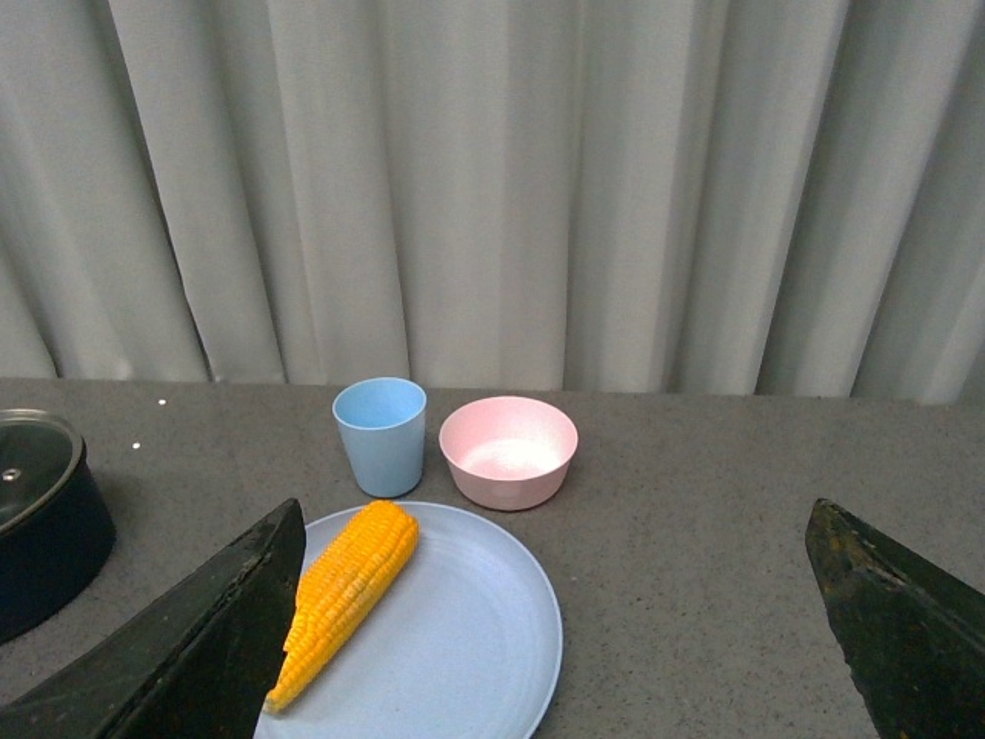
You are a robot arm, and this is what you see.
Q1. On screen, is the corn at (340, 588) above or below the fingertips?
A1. below

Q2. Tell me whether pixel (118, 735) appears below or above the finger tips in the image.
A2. below

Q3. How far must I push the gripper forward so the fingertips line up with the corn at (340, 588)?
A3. 7.4 in

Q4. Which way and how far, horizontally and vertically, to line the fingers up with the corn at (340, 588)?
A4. 4.1 in left, 9.3 in down

